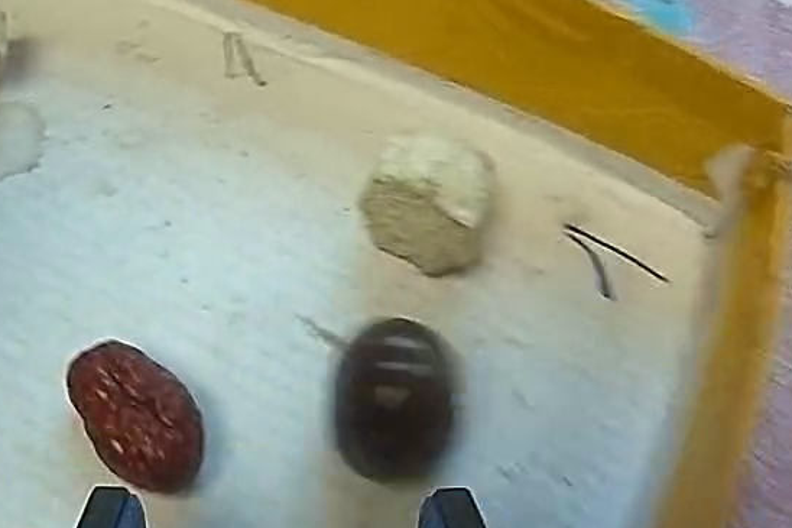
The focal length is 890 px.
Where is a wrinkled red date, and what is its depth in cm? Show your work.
Location: (139, 417)
Edges: (100, 343), (180, 491)
Size in the image = sqrt((180 - 100)**2 + (491 - 343)**2) = 168 px
Real size ~ 2.9 cm
Distance = focal length * real size / size in the image = 890 * 2.9 / 168 = 15.4 cm
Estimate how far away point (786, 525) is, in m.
0.15
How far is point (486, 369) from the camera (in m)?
0.17
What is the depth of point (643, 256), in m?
0.18
